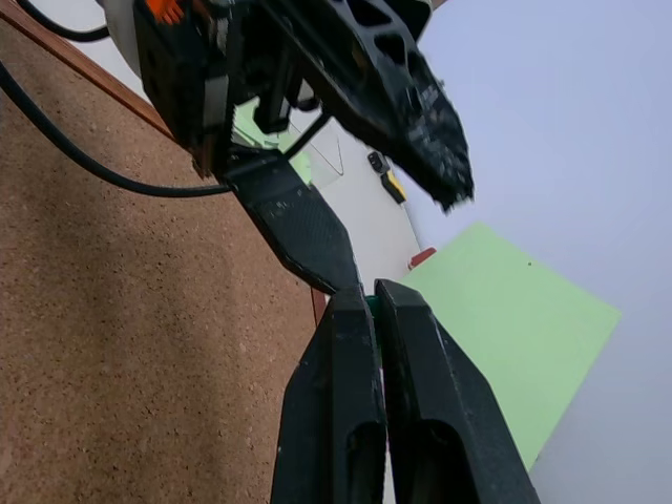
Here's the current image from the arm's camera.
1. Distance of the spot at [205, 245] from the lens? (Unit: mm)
268mm
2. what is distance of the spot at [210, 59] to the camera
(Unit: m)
0.110m
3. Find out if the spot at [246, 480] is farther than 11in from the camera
No
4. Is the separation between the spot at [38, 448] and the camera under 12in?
Yes
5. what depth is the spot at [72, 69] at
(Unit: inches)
9.7in
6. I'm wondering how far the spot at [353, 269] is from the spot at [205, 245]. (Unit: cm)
15.7cm
